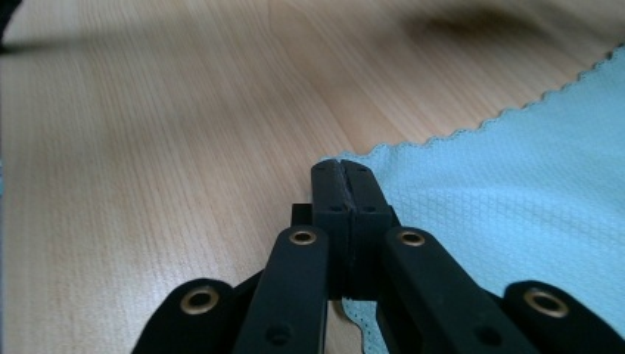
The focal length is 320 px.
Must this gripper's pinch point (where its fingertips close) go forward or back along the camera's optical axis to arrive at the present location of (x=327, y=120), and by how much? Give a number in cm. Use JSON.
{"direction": "forward", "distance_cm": 2.8}

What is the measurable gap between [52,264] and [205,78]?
9.5cm

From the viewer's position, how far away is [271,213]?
117mm

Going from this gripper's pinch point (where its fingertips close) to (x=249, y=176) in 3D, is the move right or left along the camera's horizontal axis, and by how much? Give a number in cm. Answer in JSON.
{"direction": "left", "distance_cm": 3.3}

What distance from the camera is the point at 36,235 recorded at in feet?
0.357

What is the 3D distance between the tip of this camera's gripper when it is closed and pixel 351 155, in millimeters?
25

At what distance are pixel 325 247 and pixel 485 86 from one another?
13.5 centimetres

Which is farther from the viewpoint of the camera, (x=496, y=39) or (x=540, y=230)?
(x=496, y=39)

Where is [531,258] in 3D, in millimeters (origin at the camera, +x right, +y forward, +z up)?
(77, 112, -29)

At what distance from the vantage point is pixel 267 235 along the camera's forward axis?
0.368ft

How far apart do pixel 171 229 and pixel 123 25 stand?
0.405ft

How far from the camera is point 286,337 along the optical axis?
0.049 m

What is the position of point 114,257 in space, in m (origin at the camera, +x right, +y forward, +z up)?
(-0.066, 0.106, -0.027)

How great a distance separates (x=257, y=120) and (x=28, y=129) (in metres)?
0.094

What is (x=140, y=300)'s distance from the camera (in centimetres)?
10.0

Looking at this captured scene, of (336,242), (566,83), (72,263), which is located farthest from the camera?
(566,83)

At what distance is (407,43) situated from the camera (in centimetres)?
17.0

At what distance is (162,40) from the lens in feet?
0.535

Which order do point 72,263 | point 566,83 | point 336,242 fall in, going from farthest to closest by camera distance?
point 566,83
point 72,263
point 336,242

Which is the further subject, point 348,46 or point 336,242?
point 348,46

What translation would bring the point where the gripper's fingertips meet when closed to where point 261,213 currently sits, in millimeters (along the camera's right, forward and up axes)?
(-27, 4, -7)

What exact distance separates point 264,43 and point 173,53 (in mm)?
46

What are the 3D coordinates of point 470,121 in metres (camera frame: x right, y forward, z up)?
(0.072, 0.144, 0.025)

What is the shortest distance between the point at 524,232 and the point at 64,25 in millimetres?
234

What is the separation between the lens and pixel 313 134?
0.136 meters

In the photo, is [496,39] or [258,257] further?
[496,39]

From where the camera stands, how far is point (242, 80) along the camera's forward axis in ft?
0.494
